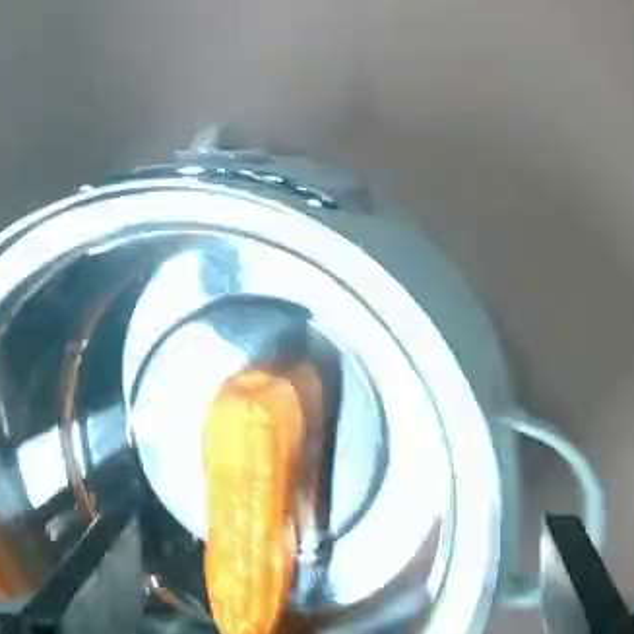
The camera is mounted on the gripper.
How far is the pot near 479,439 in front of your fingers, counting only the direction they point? 94 millimetres
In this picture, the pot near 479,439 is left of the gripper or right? Right
